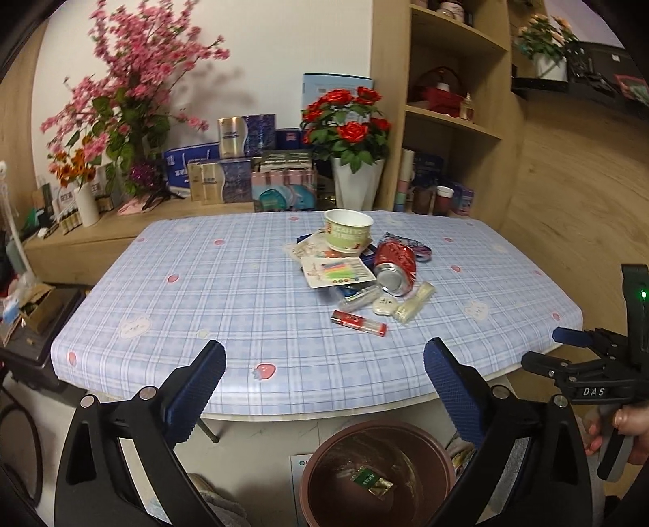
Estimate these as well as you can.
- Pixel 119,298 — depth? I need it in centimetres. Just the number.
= 37.6
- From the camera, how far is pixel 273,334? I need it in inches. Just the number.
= 13.8
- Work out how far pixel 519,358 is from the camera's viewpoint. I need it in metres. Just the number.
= 0.314
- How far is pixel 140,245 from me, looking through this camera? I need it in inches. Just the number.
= 21.8
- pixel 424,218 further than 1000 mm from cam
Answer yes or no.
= No.
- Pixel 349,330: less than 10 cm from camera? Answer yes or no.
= No.
